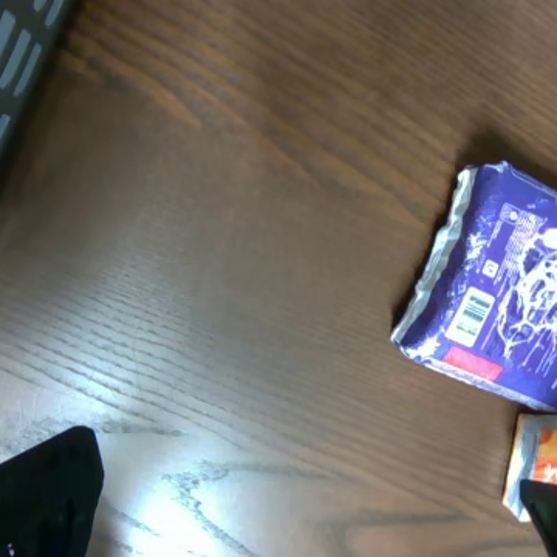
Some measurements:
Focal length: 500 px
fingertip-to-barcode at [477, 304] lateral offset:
Right by 3.2 in.
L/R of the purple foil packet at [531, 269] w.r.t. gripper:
Right.
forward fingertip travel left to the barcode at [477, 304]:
7.4 in.
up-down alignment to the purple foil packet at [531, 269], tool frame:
Down by 2.1 in.
